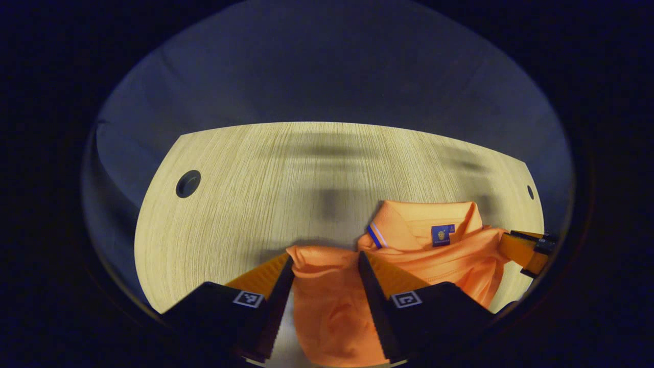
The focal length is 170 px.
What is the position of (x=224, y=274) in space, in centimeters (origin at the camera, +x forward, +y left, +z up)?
(13.9, 12.2, -11.7)

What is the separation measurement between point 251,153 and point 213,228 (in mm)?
143

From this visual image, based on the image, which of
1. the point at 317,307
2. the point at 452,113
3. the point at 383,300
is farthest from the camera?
the point at 452,113

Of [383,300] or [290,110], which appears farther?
[290,110]

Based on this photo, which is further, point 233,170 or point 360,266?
point 233,170

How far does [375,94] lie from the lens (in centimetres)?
20.1

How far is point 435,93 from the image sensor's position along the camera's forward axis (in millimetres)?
177

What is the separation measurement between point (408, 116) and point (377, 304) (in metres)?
0.303

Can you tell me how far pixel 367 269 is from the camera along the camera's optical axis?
0.370 ft

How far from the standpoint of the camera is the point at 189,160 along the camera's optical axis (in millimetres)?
230

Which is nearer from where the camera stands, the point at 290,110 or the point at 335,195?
the point at 335,195

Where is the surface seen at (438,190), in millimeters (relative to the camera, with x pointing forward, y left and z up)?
(202, -164, -4)

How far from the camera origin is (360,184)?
0.680 feet

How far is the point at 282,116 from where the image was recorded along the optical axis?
25.2 centimetres

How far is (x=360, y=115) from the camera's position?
250 mm

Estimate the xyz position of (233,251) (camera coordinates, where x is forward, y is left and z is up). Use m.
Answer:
(0.157, 0.112, -0.085)

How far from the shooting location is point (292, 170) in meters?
0.219

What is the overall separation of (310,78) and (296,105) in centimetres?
6.0

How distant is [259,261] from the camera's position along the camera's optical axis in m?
0.154

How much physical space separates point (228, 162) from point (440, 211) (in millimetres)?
326

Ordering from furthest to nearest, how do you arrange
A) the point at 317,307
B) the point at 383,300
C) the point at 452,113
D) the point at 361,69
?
1. the point at 452,113
2. the point at 361,69
3. the point at 317,307
4. the point at 383,300

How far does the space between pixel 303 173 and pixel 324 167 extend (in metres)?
0.029

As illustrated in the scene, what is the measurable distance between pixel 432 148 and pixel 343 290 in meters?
0.290
